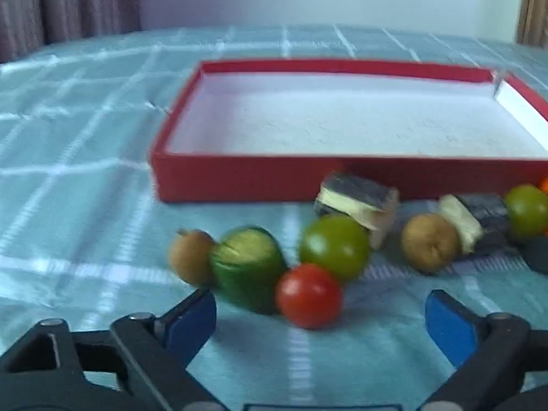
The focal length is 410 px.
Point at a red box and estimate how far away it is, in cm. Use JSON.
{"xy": [251, 130], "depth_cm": 31.8}
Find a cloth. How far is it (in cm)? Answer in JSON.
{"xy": [29, 209], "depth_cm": 22.3}
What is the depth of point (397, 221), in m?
0.235
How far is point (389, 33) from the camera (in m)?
0.673
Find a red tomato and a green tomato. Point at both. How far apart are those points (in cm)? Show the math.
Red tomato: pixel (308, 293), depth ≈ 16.0 cm
Green tomato: pixel (335, 243), depth ≈ 18.1 cm
Offset across the image ≈ 2.1 cm
Depth offset = 18.1 − 16.0 = 2.1 cm
Total distance = √(offset across the image² + depth offset²) = √(2.1² + 2.1²) = 3.0 cm
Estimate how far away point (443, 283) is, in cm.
19.6
